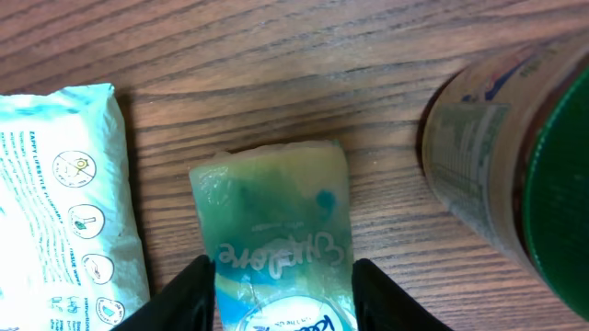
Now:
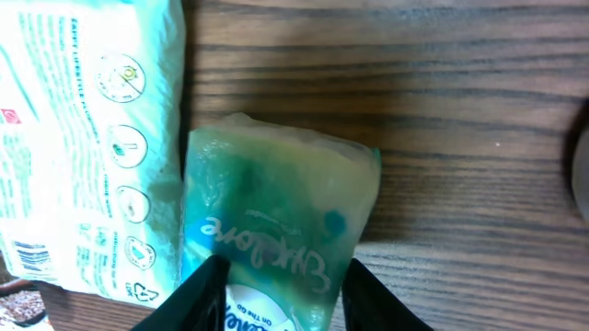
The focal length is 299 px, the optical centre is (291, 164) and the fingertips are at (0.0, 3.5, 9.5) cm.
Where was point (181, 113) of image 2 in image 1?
[130, 185]
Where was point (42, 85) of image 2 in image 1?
[8, 186]
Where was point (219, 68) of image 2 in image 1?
[157, 143]
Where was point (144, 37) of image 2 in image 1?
[91, 134]
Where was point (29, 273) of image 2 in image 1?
out of view
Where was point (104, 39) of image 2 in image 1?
[58, 141]
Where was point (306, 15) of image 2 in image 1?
[215, 94]
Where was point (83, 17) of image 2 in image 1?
[39, 129]
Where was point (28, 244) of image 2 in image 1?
[0, 330]
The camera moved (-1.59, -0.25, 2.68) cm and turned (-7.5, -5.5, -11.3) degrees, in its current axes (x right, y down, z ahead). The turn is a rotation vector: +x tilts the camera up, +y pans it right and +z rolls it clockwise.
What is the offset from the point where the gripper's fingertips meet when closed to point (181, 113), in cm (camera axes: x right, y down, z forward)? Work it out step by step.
Match in image 1: (130, 185)
Lens distortion: small
Without the rotation = (130, 185) rotated by (7.5, 5.5, 11.3) degrees = (167, 118)
Parallax in x = 167 - 181 = -14 px
Pixels from centre = 167 - 291 = -124 px
Depth = (focal length * move right - pixels from centre * move ahead) / parallax = (299 * (-1.59) - (-124) * 2.68) / (-14) = (-475.41 - (-332.32)) / (-14) = -143.09 / (-14) = 10.2 cm
Right of the camera = (x - centre x) * depth / focal length = (181 - 291) * 10.2 / 299 = -3.8 cm
Down from the camera = (y - centre y) * depth / focal length = (113 - 164) * 10.2 / 299 = -1.7 cm
Offset = (right, down, depth) - fingertips = (-3.8, -1.7, 10.2) - (0.0, 3.5, 9.5) = (-3.8, -5.2, 0.7) cm
If I closed now, would that point be between the fingertips? no
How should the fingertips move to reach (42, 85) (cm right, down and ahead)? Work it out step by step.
Match in image 1: (8, 186)
Lens distortion: small
Without the rotation = (8, 186) rotated by (7.5, 5.5, 11.3) degrees = (60, 97)
Parallax in x = 60 - 42 = 18 px
Pixels from centre = 60 - 291 = -231 px
Depth = (focal length * move right - pixels from centre * move ahead) / parallax = (299 * (-1.59) - (-231) * 2.68) / 18 = (-475.41 - (-619.08)) / 18 = 143.67 / 18 = 8.0 cm
Right of the camera = (x - centre x) * depth / focal length = (42 - 291) * 8.0 / 299 = -6.7 cm
Down from the camera = (y - centre y) * depth / focal length = (85 - 164) * 8.0 / 299 = -2.1 cm
Offset = (right, down, depth) - fingertips = (-6.7, -2.1, 8.0) - (0.0, 3.5, 9.5) = (-6.7, -5.6, -1.5) cm
If I closed now, would that point be between the fingertips? no
